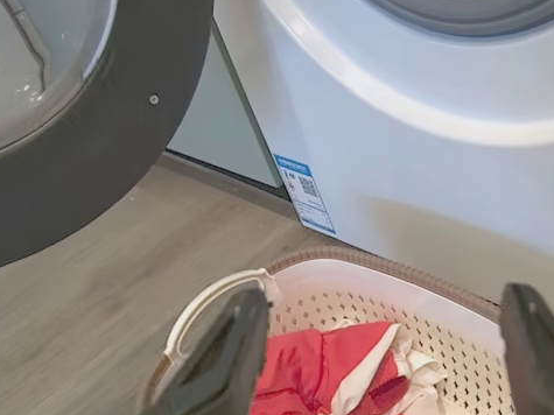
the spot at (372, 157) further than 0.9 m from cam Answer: no
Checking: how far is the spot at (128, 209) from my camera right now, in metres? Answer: 1.063 m
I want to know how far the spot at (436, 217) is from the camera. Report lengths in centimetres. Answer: 55.2 cm
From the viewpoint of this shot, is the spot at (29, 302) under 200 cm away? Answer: yes
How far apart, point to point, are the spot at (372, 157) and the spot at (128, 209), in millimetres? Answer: 610 mm
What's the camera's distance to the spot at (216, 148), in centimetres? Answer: 85.3 cm
